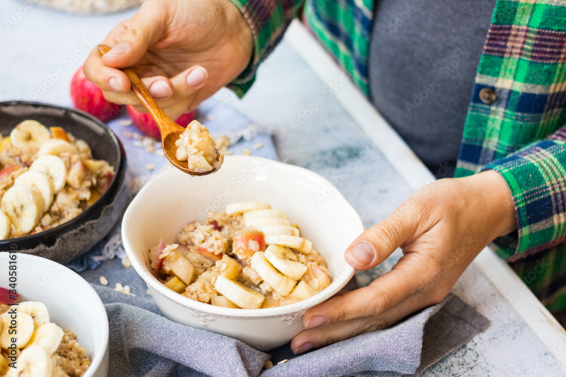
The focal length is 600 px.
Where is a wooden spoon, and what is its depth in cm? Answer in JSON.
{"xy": [162, 121], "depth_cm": 41.0}
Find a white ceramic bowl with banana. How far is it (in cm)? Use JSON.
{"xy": [214, 196], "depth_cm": 43.7}
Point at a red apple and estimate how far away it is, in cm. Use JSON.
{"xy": [150, 124], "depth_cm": 51.7}
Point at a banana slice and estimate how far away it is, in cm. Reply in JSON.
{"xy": [239, 293], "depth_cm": 35.9}
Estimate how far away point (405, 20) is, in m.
0.53
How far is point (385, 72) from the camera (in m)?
0.57
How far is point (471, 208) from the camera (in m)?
0.42
